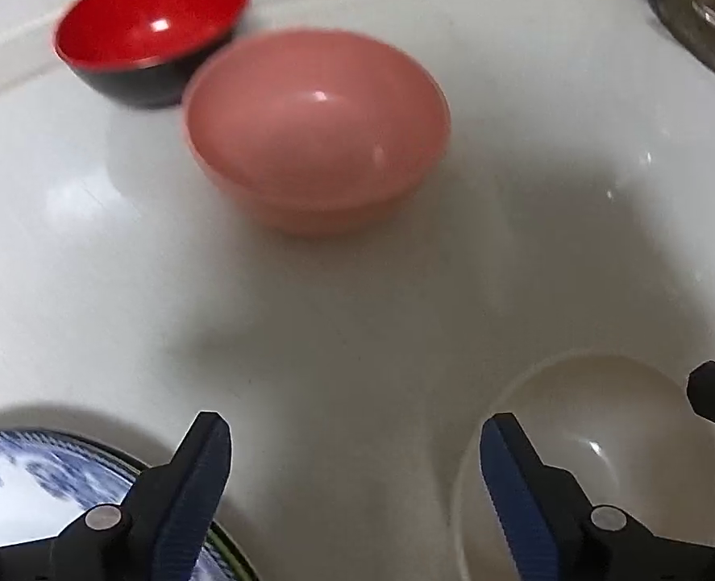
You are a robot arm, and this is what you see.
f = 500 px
estimated 3D distance, the spot at pixel <355, 512> to the spot at pixel <229, 553>:
5.7 centimeters
depth at the spot at pixel <64, 166>:
25.7 centimeters
the spot at pixel <119, 26> range from camera:
26.6 centimeters
front-most of the spot at pixel <548, 476>, the spot at pixel <355, 512>:
the spot at pixel <548, 476>
depth to the spot at pixel <492, 334>:
23.8 centimeters
